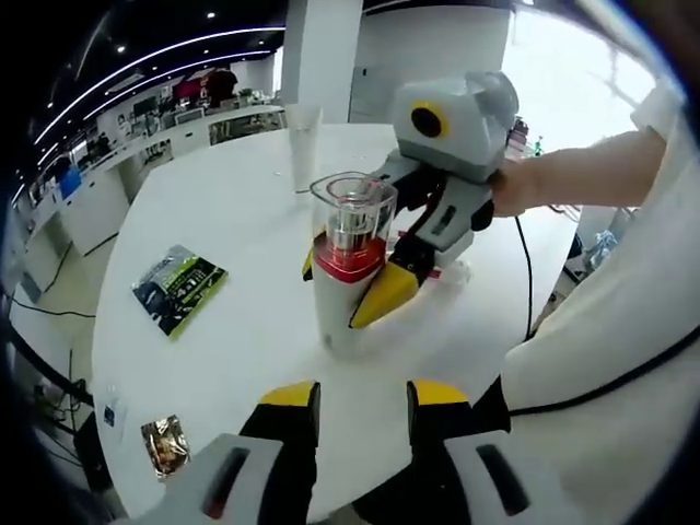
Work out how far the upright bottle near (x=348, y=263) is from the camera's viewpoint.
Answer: Approx. 12.6 cm.
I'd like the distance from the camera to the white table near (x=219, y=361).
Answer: Approx. 19.2 cm.
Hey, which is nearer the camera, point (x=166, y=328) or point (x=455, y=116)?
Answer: Point (x=455, y=116).
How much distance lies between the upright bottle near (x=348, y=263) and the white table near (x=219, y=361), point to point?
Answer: Approx. 17.8 cm.
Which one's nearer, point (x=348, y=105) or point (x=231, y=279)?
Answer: Point (x=231, y=279).
